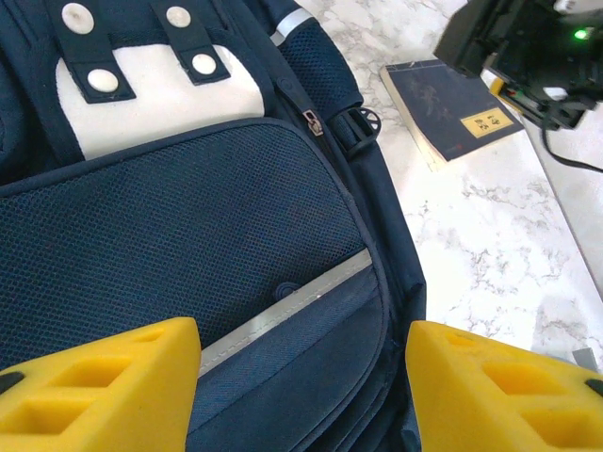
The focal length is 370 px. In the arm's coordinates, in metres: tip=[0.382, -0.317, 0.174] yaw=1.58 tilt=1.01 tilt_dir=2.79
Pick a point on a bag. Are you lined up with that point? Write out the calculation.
Bag: at (193, 169)
Where the gripper would land if it went straight down: (211, 355)
Error right in the picture ≈ -0.019 m
Error up in the picture ≈ 0.088 m
Picture right, in the arm's axes = (cos(yaw), sin(yaw)) = (cos(1.58), sin(1.58)) = (-0.009, 1.000)
Picture up, in the arm's axes = (-sin(yaw), cos(yaw)) = (-1.000, -0.009)
Move = error right × picture right + error up × picture up = -0.019 × (-0.009, 1.000) + 0.088 × (-1.000, -0.009) = (-0.088, -0.020) m
Target = tip + move = (0.382, -0.317) + (-0.088, -0.020) = (0.294, -0.337) m
Length of the move = √((-0.088)² + (-0.020)²) = 0.090 m
Lined up (within 0.02 m)? 0.090 ≥ 0.02, so no
